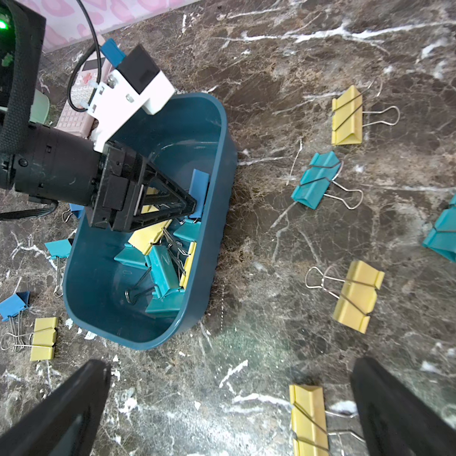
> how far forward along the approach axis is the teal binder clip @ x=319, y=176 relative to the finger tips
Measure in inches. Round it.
7 in
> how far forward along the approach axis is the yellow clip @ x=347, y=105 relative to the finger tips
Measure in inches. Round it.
9 in
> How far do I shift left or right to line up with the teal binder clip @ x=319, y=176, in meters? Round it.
right: 0.09 m
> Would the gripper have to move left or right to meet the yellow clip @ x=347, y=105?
right
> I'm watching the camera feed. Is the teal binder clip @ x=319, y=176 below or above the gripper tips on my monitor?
above
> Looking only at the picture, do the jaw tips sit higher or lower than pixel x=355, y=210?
lower
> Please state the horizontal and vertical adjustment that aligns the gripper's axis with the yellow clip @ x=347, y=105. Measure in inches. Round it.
right: 5 in, then up: 3 in
